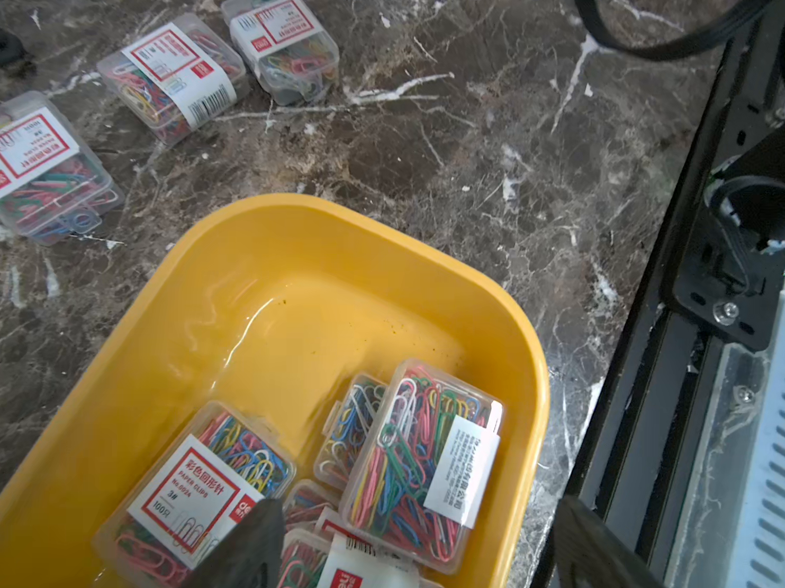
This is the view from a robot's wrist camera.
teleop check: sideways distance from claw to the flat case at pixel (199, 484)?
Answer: Looks like 95 millimeters to the left.
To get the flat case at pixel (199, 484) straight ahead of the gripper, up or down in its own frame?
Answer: To aim directly at the flat case at pixel (199, 484), the end effector must shift, in its own frame, down.
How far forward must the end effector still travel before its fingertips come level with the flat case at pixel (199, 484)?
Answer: Approximately 45 millimeters.
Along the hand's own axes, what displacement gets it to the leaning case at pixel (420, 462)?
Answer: The hand-frame displacement from the fingertips to the leaning case at pixel (420, 462) is 1 millimeter to the right, 27 millimeters down and 42 millimeters forward.
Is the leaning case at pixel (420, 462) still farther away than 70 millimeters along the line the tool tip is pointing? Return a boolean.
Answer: False
